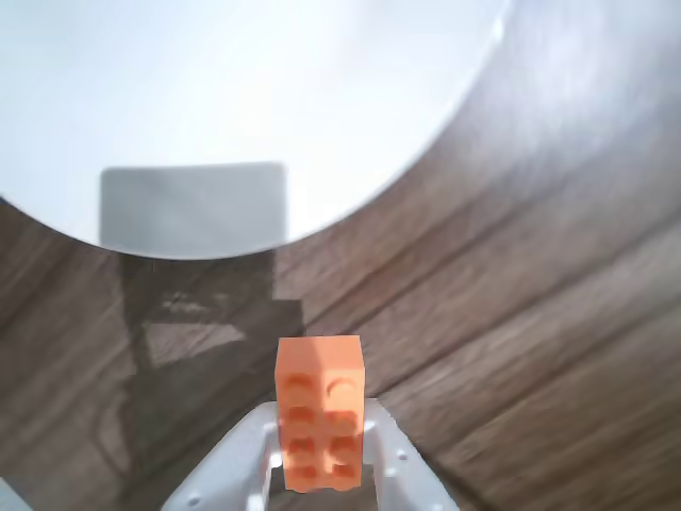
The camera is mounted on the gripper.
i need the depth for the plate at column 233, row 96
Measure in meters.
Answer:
It's 0.116 meters away.
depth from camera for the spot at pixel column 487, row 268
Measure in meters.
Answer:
0.124 meters or so.
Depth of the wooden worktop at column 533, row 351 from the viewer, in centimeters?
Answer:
I'd say 12.8 centimeters.
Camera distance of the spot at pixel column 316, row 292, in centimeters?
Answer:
That's 13.7 centimeters.
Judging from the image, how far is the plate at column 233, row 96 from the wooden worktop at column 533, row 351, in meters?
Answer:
Looks like 0.131 meters.
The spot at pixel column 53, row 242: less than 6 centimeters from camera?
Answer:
no
